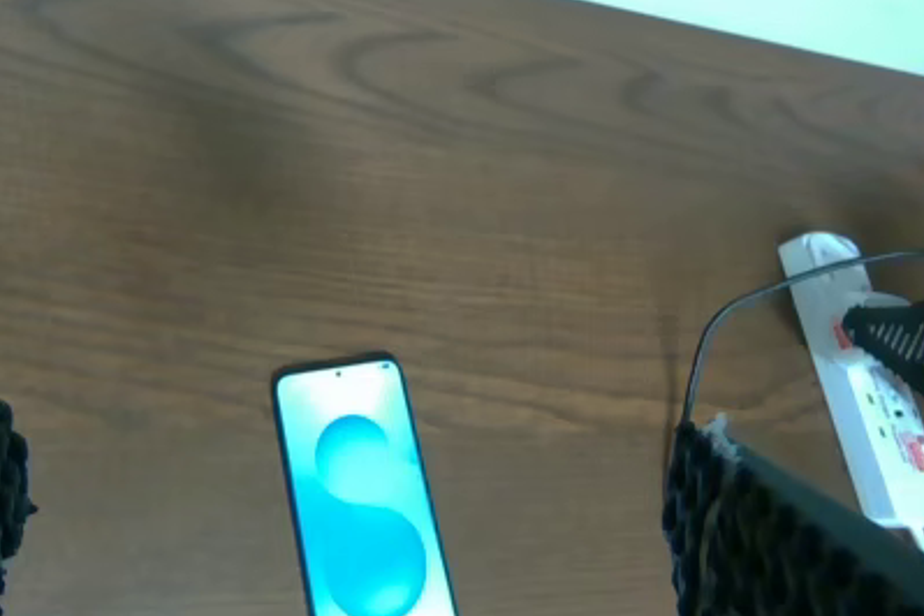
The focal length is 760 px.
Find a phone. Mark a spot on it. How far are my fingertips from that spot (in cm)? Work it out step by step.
Where the fingertips would meet: pixel (345, 472), depth ≈ 9.5 cm
Phone: pixel (376, 575), depth ≈ 37.9 cm
Forward = object depth − fingertip depth = 37.9 − 9.5 = 28.4 cm
Right of the fingertips ≈ 1.3 cm
Down from the fingertips ≈ 15.3 cm
Straight-line distance = √(forward² + right² + down²) = √(28.4² + 1.3² + 15.3²) = 32.3 cm
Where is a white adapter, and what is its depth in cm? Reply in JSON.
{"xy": [895, 471], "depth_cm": 49.6}
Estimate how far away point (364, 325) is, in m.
0.44
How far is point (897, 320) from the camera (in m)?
0.45
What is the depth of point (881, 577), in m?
0.06
